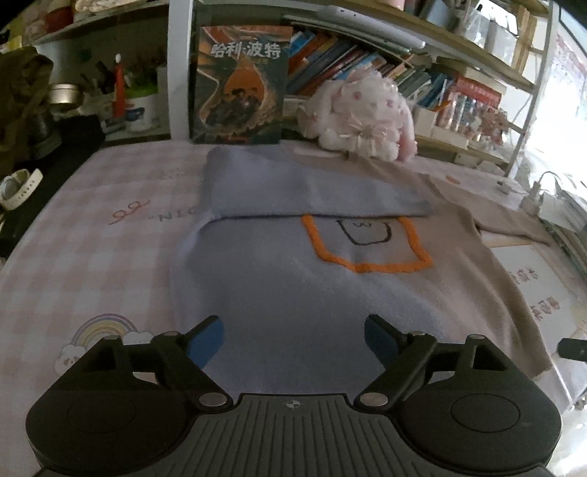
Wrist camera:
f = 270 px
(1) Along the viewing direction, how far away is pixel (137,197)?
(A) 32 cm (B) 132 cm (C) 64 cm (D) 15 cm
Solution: A
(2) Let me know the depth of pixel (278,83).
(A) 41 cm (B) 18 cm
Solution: A
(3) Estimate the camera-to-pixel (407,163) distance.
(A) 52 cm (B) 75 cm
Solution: A
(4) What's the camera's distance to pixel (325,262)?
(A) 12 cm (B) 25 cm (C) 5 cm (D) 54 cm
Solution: B
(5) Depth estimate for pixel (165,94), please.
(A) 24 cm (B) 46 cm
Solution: B
